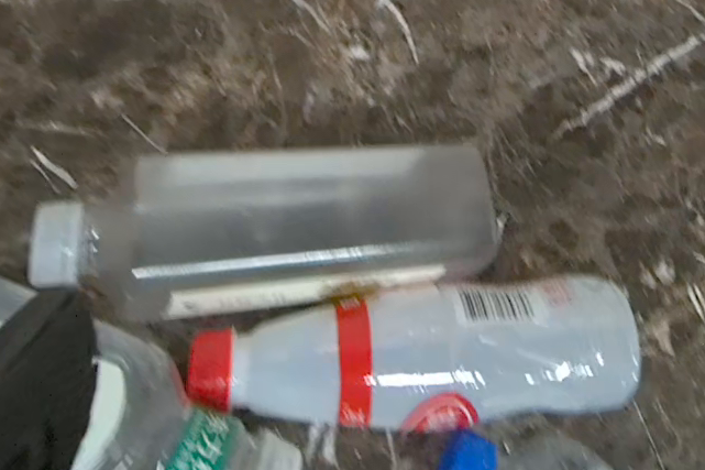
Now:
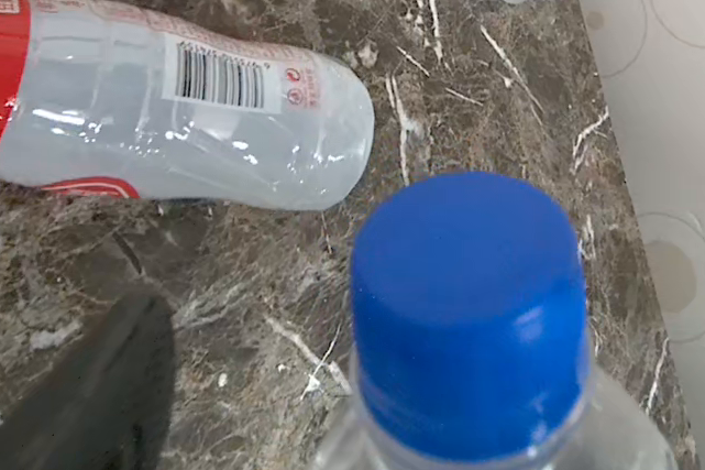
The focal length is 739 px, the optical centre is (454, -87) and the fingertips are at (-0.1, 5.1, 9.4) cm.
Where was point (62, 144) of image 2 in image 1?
[410, 393]
